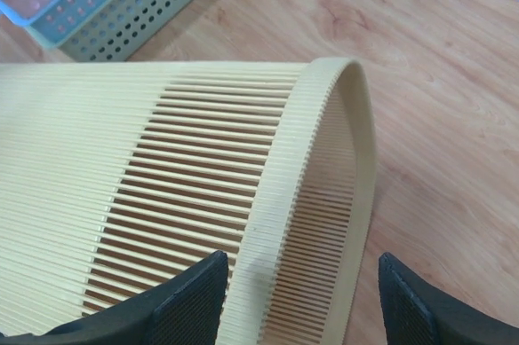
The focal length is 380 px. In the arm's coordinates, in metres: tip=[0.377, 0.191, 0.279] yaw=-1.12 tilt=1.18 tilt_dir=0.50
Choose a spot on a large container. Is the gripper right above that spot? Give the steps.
Large container: at (131, 166)
Going straight down, the gripper lands at: (340, 304)
Error right in the picture ≈ -0.098 m
Error up in the picture ≈ 0.057 m
Picture right, in the arm's axes = (cos(yaw), sin(yaw)) = (cos(-1.12), sin(-1.12)) = (0.436, -0.900)
Picture up, in the arm's axes = (-sin(yaw), cos(yaw)) = (0.900, 0.436)
Move = error right · picture right + error up · picture up = -0.098 · (0.436, -0.900) + 0.057 · (0.900, 0.436) = (0.009, 0.113) m
Target = tip + move = (0.377, 0.191) + (0.009, 0.113) = (0.386, 0.304) m
Distance to move = √(0.009² + 0.113²) = 0.113 m
Lined up (within 0.02 m)? 0.113 ≥ 0.02, so no
